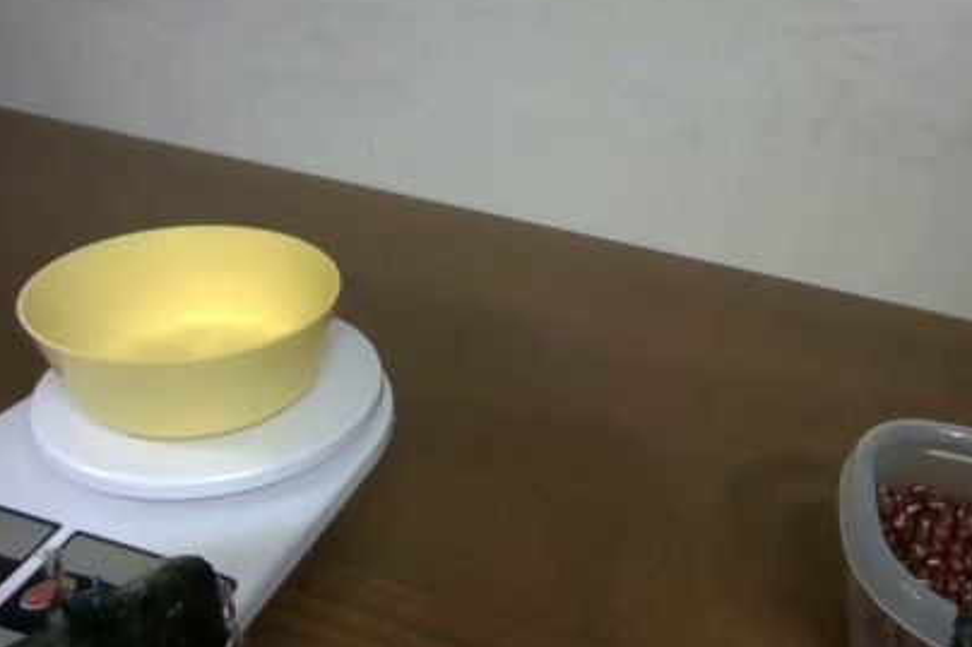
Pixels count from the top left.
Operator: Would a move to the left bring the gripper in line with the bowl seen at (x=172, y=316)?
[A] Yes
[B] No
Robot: [A] Yes
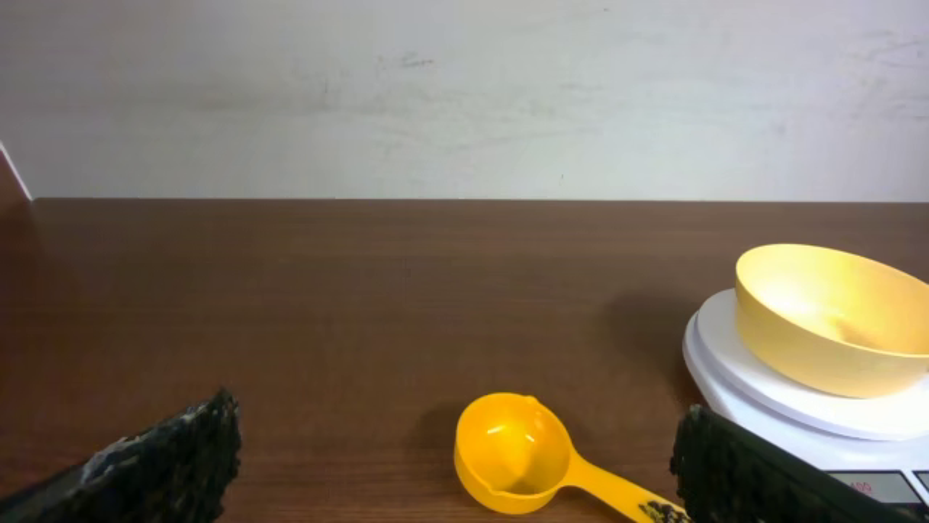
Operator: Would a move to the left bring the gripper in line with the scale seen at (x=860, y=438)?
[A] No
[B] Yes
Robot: [A] No
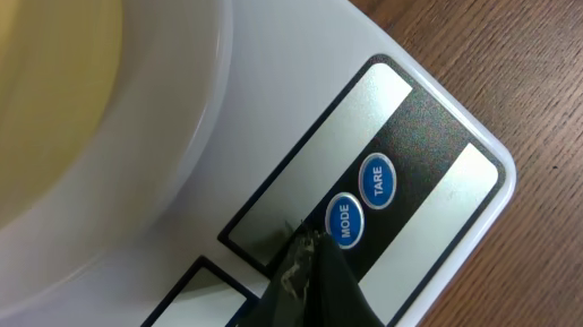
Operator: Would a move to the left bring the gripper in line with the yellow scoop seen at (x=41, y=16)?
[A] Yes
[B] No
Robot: [A] Yes
